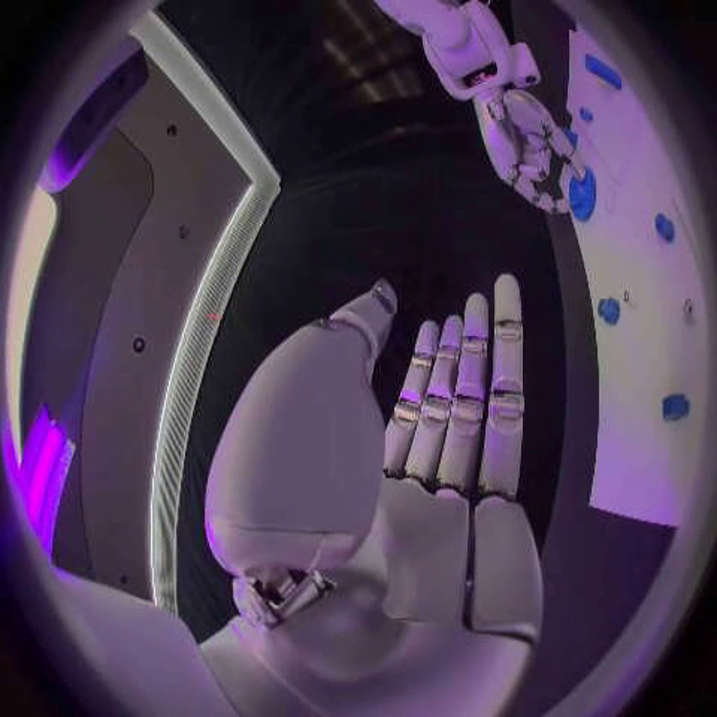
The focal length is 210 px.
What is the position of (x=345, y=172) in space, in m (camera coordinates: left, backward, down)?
(0.101, -1.121, -0.982)

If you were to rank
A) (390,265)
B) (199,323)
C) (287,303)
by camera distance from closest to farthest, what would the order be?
(390,265) < (287,303) < (199,323)

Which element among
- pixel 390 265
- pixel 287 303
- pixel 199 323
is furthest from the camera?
pixel 199 323

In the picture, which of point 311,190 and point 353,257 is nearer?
point 353,257

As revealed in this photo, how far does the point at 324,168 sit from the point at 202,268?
1.13 meters

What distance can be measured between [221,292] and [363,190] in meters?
1.19

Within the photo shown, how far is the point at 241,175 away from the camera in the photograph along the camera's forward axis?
4.273 ft

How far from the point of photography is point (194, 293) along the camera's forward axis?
4.003 feet

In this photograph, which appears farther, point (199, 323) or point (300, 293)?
point (199, 323)

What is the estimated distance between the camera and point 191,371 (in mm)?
1186

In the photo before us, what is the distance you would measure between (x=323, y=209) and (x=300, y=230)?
17.1cm

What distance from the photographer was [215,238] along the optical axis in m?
1.28

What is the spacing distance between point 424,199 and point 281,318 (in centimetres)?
81.6

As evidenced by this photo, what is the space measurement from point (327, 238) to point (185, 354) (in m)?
1.23

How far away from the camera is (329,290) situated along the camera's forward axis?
85.7 cm

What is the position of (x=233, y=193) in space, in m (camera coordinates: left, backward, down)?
(1.083, -1.301, -1.126)

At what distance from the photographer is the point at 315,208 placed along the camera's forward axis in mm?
1126

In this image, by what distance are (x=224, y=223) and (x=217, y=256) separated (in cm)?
25.1

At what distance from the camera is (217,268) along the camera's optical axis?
128.1 cm

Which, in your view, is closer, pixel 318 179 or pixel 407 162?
pixel 407 162

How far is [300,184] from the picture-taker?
1362 millimetres

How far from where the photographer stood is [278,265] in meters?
1.11

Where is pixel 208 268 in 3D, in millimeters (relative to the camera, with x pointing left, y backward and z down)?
(1206, -1271, -572)
